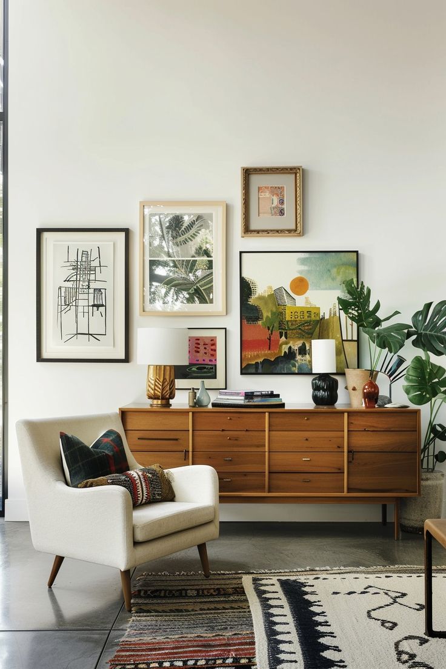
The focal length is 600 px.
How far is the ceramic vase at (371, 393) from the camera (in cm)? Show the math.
Edge pixels: (370, 378), (370, 408)
True size ≈ 19.6 cm
Size in pixels = 408 − 378 = 30 px
Distance = focal length × true size ÷ size in pixels = 600 × 19.6 ÷ 30 = 392.0 cm
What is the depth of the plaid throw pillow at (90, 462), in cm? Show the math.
Edge pixels: (61, 459), (127, 459)
True size ≈ 33.6 cm
Size in pixels = 127 − 61 = 66 px
Distance = focal length × true size ÷ size in pixels = 600 × 33.6 ÷ 66 = 305.5 cm
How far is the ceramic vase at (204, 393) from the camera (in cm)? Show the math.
Edge pixels: (203, 380), (203, 407)
True size ≈ 17.7 cm
Size in pixels = 407 − 380 = 27 px
Distance = focal length × true size ÷ size in pixels = 600 × 17.7 ÷ 27 = 393.3 cm
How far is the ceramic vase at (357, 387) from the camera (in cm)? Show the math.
Edge pixels: (361, 368), (361, 408)
True size ≈ 26.6 cm
Size in pixels = 408 − 368 = 40 px
Distance = focal length × true size ÷ size in pixels = 600 × 26.6 ÷ 40 = 399.0 cm
